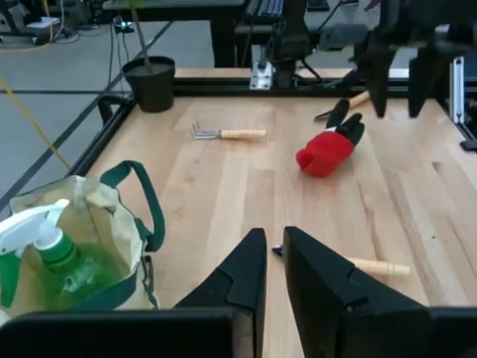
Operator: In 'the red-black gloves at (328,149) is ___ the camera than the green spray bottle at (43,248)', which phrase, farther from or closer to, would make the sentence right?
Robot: Farther from
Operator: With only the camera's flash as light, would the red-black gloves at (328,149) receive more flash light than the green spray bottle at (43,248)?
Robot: No
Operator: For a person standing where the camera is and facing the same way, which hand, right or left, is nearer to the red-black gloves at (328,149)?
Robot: Right
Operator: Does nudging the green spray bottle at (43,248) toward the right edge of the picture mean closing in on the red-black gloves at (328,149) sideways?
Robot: Yes
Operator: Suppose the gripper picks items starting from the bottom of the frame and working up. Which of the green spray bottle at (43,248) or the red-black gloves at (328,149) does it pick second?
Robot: The red-black gloves
